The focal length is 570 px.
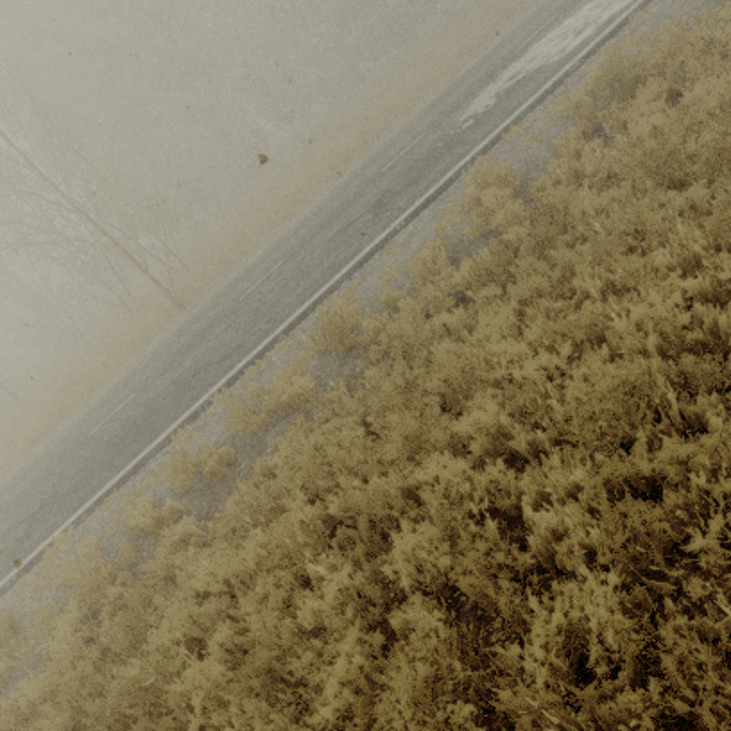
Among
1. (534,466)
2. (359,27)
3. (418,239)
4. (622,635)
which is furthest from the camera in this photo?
(359,27)

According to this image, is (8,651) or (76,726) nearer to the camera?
(76,726)

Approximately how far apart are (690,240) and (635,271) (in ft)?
1.72

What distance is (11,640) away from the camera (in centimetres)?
808

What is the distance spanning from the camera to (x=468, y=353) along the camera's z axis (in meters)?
6.42

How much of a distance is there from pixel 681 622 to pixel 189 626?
171 inches

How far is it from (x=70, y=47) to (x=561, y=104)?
25.9 meters

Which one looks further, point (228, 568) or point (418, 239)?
point (418, 239)

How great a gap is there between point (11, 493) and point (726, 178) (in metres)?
16.0

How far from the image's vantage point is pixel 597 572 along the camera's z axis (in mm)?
3816

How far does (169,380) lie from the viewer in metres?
12.9

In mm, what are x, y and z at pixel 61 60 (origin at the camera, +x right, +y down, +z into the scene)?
(-14447, -14455, 26260)

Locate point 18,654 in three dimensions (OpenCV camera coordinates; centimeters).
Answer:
(-502, 419, 792)

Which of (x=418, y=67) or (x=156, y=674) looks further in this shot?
(x=418, y=67)

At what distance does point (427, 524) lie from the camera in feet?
15.7

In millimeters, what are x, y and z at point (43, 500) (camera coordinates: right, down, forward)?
(-7026, 2956, 11999)

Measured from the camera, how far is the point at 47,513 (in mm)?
11327

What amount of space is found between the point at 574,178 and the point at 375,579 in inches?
256

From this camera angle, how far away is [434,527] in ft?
15.5

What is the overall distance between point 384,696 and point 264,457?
176 inches

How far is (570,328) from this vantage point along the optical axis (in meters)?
5.70

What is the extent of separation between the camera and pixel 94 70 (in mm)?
27217

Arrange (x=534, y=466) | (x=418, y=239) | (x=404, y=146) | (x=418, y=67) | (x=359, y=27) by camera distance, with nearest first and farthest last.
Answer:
(x=534, y=466) → (x=418, y=239) → (x=404, y=146) → (x=418, y=67) → (x=359, y=27)
